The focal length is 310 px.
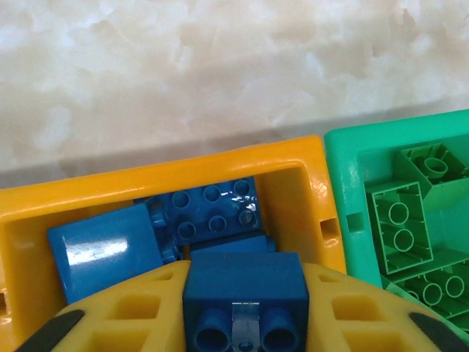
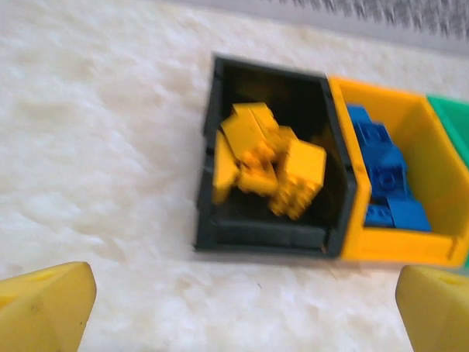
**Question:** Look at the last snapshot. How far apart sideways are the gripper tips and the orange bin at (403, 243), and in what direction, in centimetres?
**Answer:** 13.6 to the right

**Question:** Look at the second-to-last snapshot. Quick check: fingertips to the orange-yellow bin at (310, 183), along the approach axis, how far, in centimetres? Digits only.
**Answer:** 2.8

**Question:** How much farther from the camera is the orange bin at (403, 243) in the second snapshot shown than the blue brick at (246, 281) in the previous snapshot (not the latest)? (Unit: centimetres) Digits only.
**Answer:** 18.5

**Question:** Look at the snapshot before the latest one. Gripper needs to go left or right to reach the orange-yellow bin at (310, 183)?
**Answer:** right

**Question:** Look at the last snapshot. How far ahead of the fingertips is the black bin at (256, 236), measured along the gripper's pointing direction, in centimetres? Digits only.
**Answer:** 12.1

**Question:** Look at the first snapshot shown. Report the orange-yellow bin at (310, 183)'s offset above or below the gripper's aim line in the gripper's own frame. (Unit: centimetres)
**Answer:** 1.9 up

